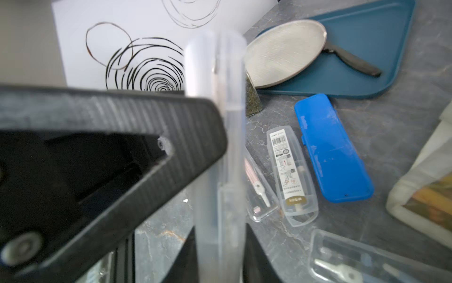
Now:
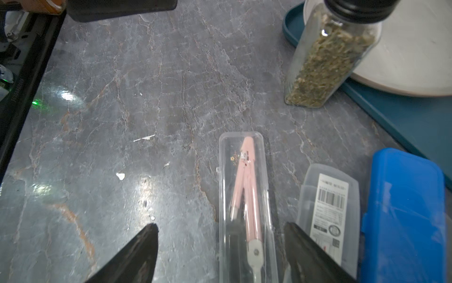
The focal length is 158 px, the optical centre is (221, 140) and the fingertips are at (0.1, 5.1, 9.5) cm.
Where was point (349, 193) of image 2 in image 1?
[286, 132]
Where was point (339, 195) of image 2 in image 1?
[281, 136]
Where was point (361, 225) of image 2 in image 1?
[301, 142]
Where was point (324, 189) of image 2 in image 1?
[274, 138]
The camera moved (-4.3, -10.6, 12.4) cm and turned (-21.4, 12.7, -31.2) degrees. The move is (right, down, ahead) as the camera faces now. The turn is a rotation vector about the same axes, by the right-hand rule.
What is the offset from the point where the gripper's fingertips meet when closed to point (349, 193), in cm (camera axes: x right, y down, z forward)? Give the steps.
Same point in image 1: (286, 132)
Lens distortion: small
With the camera's turn undone = (286, 132) rotated by (21.4, -12.7, 31.2) degrees = (262, 101)
Parallax in y = 101 − 193 = -92 px
Pixels from centre = 101 − 140 = -39 px
Depth = (focal length × move down − pixels from centre × move ahead) / parallax = (158 × (-10.6) − (-39) × 12.4) / (-92) = (-1674.8 − (-483.6)) / (-92) = -1191.2 / (-92) = 12.9 cm
Right of the camera ≈ 10.5 cm
Down from the camera ≈ 4.0 cm
From the fingertips = (right, down, depth) − fingertips = (10.5, 4.0, 12.9) − (0.1, 5.1, 9.5) = (10.4, -1.1, 3.4) cm
If I closed now, would that point be between the fingertips? no
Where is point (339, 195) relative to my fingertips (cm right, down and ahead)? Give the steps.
Same point in image 1: (281, 136)
Lens distortion: small
With the camera's turn undone = (281, 136) rotated by (21.4, -12.7, 31.2) degrees = (256, 102)
Parallax in y = 102 − 195 = -93 px
Pixels from centre = 102 − 140 = -38 px
Depth = (focal length × move down − pixels from centre × move ahead) / parallax = (158 × (-10.6) − (-38) × 12.4) / (-93) = (-1674.8 − (-471.2)) / (-93) = -1203.6 / (-93) = 12.9 cm
Right of the camera ≈ 9.7 cm
Down from the camera ≈ 4.1 cm
From the fingertips = (right, down, depth) − fingertips = (9.7, 4.1, 12.9) − (0.1, 5.1, 9.5) = (9.6, -1.0, 3.4) cm
If I closed now, would that point be between the fingertips? no
